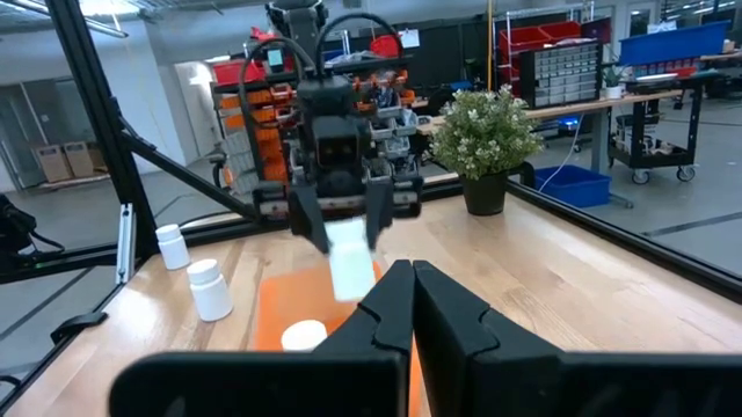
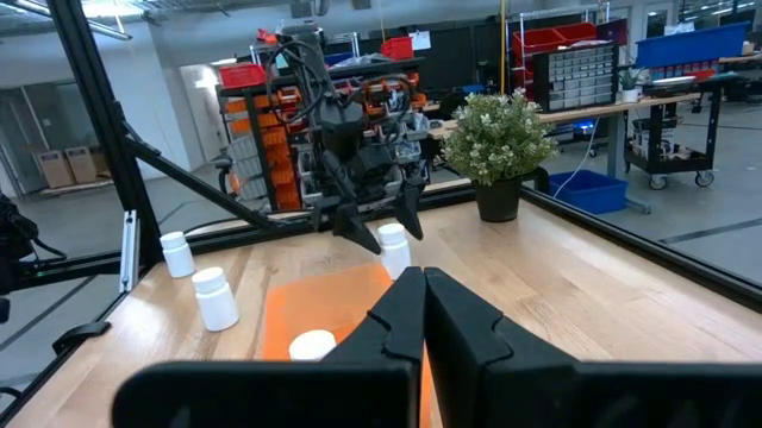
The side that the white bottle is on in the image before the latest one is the left.
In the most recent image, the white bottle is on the left.
